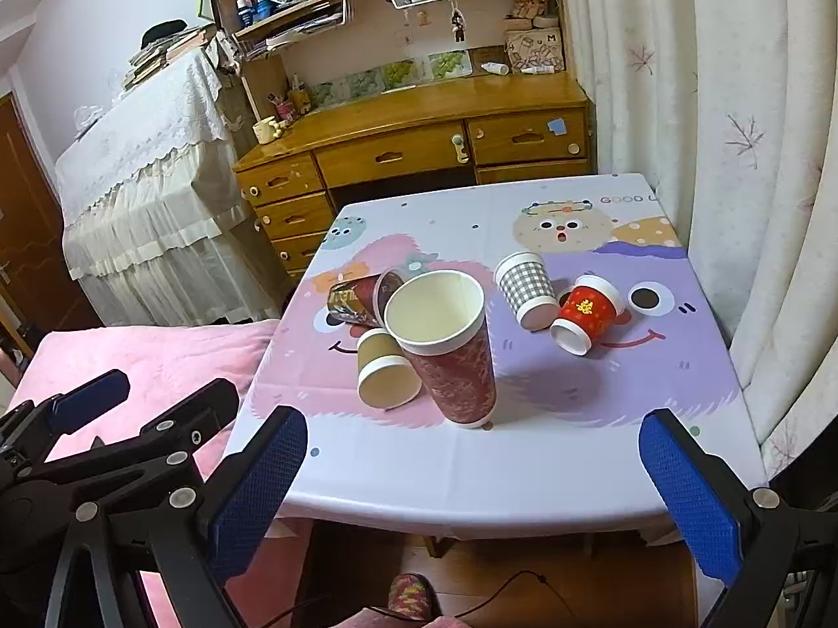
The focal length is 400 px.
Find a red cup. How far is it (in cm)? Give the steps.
Position in the image: (592, 305)
Edge pixels: (558, 343), (610, 283)
Apparent size = √((610 − 558)² + (343 − 283)²) = 79 px
Actual size ≈ 11.4 cm
Distance = focal length × actual size / apparent size = 400 × 11.4 / 79 = 57.7 cm
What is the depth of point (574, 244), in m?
0.751
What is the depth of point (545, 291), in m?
0.586
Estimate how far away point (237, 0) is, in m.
1.173
